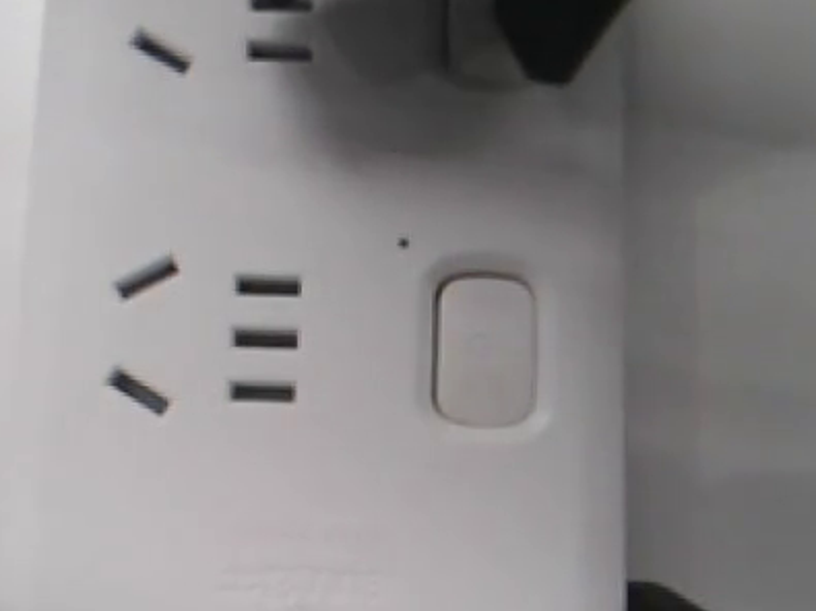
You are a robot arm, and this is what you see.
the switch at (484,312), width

11 mm

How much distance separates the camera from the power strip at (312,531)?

110 mm

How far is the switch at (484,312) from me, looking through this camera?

114 mm

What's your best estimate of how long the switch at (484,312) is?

17 mm

